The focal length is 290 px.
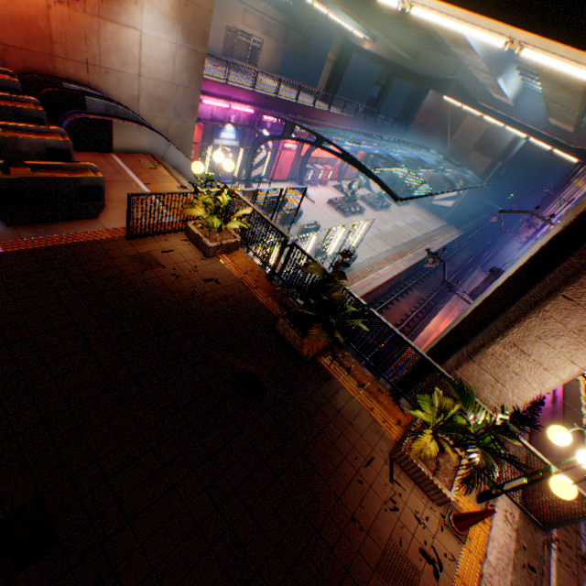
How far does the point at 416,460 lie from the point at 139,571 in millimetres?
4196

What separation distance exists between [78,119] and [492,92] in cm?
3125

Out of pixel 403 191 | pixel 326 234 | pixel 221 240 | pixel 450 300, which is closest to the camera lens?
pixel 221 240

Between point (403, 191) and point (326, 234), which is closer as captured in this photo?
point (326, 234)

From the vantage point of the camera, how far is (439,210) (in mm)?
42938

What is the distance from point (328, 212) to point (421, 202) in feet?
74.4

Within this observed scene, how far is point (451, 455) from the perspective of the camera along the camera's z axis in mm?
4605

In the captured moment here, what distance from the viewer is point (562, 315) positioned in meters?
4.84

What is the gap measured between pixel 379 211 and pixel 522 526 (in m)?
33.6

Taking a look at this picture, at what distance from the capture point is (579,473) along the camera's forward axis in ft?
18.5

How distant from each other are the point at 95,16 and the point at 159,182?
22.7 feet

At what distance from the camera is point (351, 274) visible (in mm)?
22172

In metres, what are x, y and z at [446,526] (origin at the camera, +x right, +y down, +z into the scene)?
(2.53, 3.86, 4.84)

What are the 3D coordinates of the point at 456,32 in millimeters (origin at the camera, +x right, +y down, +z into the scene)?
(7500, -11954, 13445)

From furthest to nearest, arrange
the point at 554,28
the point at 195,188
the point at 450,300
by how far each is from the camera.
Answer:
1. the point at 450,300
2. the point at 195,188
3. the point at 554,28

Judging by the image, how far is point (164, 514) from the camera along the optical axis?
3674 millimetres

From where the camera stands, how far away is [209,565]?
3490mm

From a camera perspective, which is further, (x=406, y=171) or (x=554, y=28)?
(x=406, y=171)

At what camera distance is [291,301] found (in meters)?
7.51

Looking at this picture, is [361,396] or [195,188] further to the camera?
[195,188]

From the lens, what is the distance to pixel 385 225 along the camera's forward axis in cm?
3256

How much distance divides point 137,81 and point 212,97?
325 inches

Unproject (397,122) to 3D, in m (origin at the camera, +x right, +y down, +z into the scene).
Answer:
(21.29, -34.68, 59.50)
